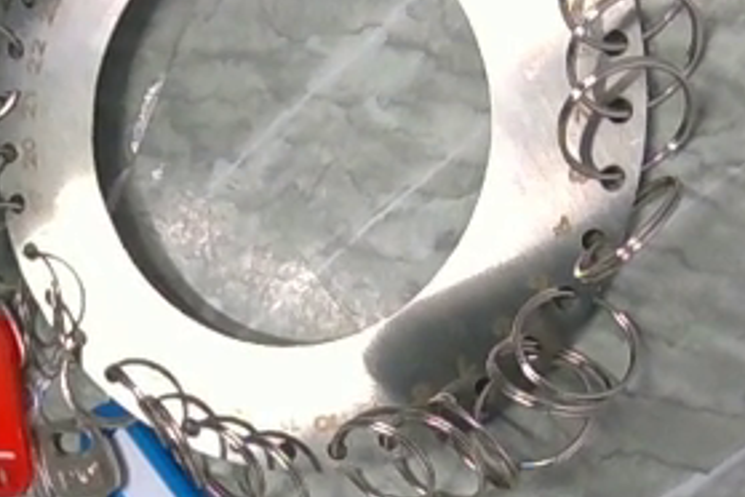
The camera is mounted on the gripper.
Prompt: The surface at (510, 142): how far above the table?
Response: approximately 0.0 cm

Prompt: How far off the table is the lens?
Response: approximately 20.0 cm

